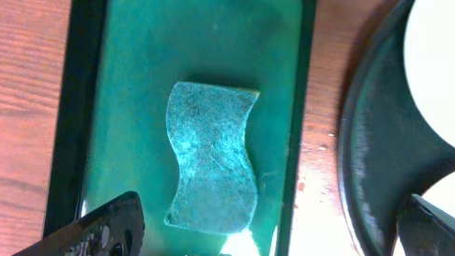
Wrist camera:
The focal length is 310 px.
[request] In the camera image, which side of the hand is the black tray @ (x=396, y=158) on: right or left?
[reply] Right.
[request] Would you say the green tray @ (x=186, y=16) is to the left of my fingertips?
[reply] Yes.
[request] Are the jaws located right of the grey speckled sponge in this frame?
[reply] Yes.
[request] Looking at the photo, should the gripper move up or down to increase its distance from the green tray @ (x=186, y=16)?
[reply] Down.
